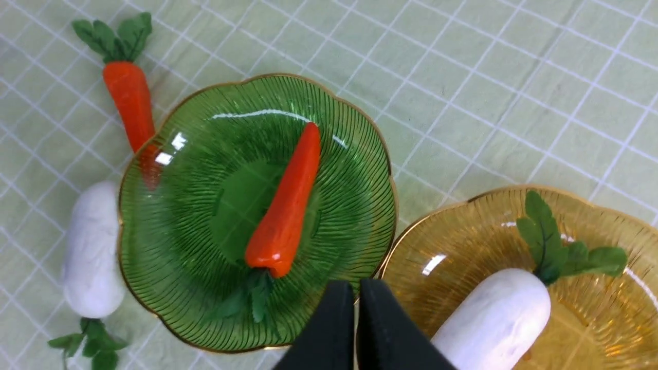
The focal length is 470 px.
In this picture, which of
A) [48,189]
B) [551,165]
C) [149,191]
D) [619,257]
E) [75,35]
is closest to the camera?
[619,257]

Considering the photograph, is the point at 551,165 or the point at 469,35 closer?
the point at 551,165

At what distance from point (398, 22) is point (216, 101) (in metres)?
0.193

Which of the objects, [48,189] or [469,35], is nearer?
[469,35]

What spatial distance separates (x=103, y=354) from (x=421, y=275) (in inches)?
11.28

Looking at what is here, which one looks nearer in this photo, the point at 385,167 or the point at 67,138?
the point at 385,167

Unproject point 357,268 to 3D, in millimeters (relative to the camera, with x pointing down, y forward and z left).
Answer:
(60, 371, -15)

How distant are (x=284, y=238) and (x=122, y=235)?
0.147m

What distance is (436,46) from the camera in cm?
44.5

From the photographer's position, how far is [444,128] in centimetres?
41.8

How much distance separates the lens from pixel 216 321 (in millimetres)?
381

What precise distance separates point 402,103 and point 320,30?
0.121 metres

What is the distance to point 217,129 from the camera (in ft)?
1.453

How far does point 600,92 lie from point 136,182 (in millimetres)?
412

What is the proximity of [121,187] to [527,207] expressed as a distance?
13.33 inches

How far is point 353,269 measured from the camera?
37.4 centimetres

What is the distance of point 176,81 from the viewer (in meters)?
0.491

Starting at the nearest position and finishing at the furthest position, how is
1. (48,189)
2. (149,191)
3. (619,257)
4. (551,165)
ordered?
1. (619,257)
2. (551,165)
3. (149,191)
4. (48,189)

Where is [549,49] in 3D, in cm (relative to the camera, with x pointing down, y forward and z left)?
(-13.0, 42.2, -18.9)

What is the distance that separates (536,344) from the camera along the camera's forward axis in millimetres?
350

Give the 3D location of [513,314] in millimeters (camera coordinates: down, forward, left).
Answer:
(81, 313, -117)

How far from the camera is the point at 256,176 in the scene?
0.437 metres

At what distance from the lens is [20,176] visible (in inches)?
19.40
